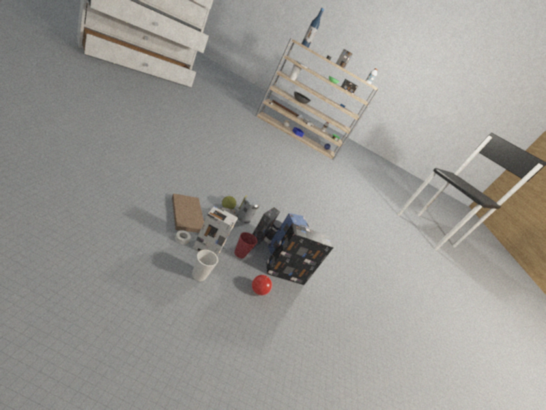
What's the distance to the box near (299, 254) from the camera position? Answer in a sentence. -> The depth is 1.078 m.
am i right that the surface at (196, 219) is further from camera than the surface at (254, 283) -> Yes.
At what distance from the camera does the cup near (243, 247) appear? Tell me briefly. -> Close to 1.091 m.
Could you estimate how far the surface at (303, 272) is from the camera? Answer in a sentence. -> I'd estimate 1.135 m.
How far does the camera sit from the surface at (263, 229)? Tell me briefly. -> Maybe 1.154 m.
